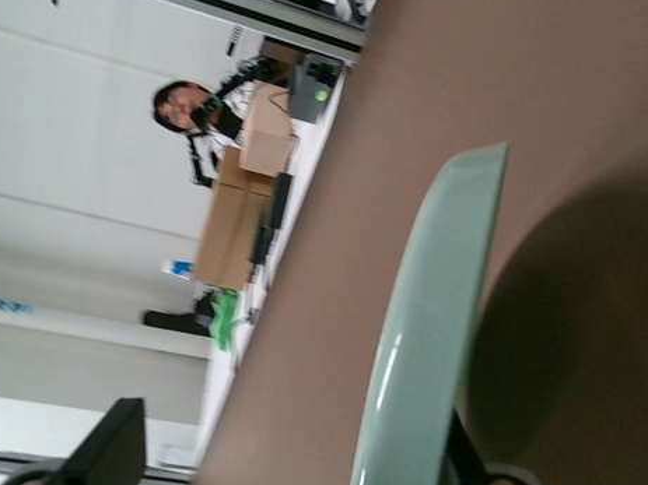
<question>How far is the green plate near [428, 345] from me, looking through this camera?</question>
<answer>Approximately 14.0 centimetres.</answer>
<question>Compared with point [403, 187], is point [533, 266] closer to the camera? Write 1 for yes and 0 for no.</question>
<answer>1</answer>
<question>Guess how far point [245, 421] is from the lens.</question>
<answer>Approximately 88.6 centimetres.</answer>
